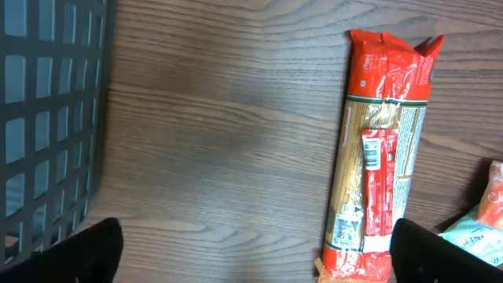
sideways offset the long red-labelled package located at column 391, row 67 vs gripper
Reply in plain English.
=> Compared with the fingertips, the long red-labelled package located at column 391, row 67 sits off to the side by 5.3 inches to the right.
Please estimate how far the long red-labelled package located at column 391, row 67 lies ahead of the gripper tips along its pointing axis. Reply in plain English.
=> The axial distance from the jaws to the long red-labelled package located at column 391, row 67 is 7.2 inches.
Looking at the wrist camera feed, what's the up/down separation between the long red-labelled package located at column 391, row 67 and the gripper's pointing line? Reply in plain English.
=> In the wrist view, the vertical jog that puts the tool tip in line with the long red-labelled package located at column 391, row 67 is 1.1 inches up.
